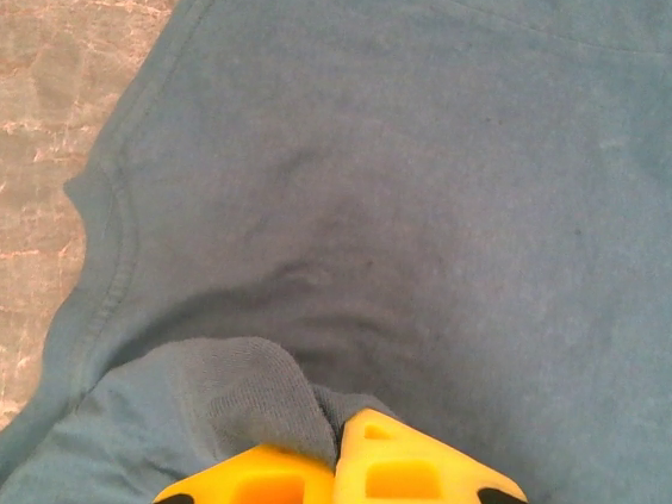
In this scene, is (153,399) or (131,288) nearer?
(153,399)

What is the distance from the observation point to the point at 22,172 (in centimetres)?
21.0

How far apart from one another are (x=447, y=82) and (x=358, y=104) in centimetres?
4.0

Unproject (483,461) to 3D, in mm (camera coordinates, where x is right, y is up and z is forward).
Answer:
(65, -93, 204)

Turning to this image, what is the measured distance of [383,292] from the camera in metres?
0.21

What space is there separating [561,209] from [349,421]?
161 mm

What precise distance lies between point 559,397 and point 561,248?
6.5cm

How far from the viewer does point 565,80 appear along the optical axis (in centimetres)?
20.6

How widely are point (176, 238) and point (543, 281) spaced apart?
163 millimetres

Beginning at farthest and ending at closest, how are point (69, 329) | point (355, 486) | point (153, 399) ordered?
1. point (69, 329)
2. point (153, 399)
3. point (355, 486)

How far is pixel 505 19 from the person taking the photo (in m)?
0.21

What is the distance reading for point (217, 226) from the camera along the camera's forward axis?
0.680 feet

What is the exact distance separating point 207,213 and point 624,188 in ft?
0.60

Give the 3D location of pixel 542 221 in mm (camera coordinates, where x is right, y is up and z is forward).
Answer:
(90, 13, 205)

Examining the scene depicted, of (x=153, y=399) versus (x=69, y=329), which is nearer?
(x=153, y=399)

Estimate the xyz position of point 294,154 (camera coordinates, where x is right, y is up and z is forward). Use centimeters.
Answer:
(-1.8, 4.3, 20.7)

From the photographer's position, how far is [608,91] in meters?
0.21

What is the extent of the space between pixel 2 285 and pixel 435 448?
21.5 cm

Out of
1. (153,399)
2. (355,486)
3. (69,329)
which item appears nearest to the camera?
(355,486)

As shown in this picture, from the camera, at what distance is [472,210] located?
0.21m

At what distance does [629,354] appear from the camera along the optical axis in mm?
204

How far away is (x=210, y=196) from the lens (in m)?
0.21
